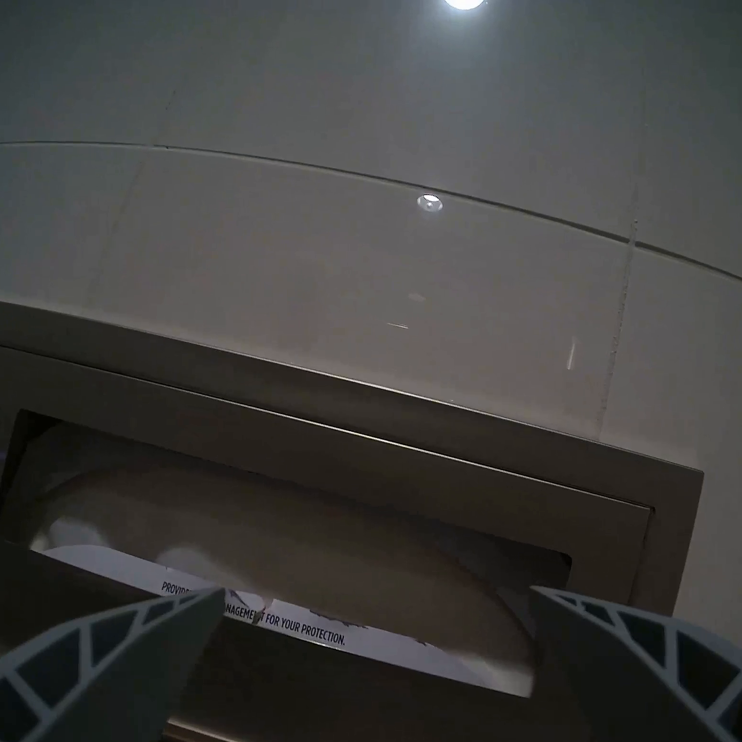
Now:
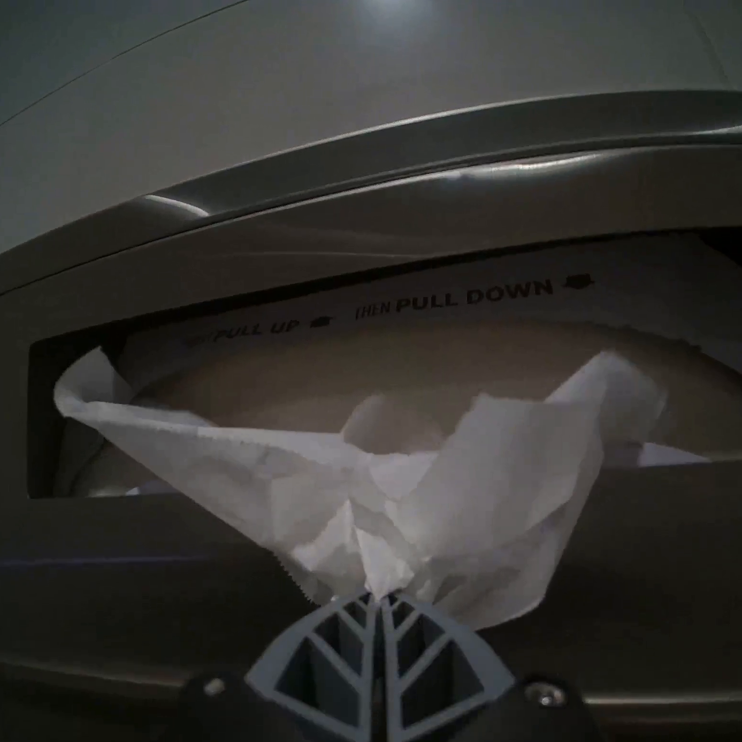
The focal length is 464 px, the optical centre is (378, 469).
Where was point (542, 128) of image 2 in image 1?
[447, 432]
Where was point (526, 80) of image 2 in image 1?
[458, 377]
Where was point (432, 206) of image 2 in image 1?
[356, 459]
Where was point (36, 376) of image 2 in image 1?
[16, 433]
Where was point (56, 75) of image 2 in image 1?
[99, 124]
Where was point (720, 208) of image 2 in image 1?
[532, 530]
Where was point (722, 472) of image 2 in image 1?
[465, 688]
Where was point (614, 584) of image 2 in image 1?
[384, 730]
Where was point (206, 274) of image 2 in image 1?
[186, 432]
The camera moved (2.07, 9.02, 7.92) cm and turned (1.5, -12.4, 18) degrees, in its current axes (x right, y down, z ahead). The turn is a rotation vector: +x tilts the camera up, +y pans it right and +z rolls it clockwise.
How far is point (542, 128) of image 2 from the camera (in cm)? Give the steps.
In image 1: (447, 432)
Lens distortion: too large to triangulate
Depth by eye ≈ 14.9 cm
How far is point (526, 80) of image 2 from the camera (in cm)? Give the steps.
In image 1: (458, 377)
Lens distortion: too large to triangulate
Depth by eye ≈ 16.0 cm
